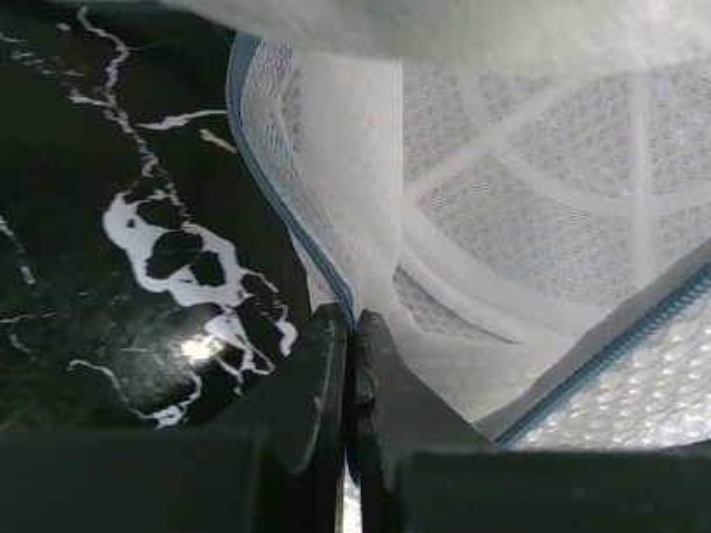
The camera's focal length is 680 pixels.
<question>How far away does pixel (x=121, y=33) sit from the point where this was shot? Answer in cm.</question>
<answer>19.1</answer>
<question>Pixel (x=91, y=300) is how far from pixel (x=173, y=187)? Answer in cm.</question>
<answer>3.8</answer>
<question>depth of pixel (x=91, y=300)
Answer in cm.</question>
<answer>17.7</answer>
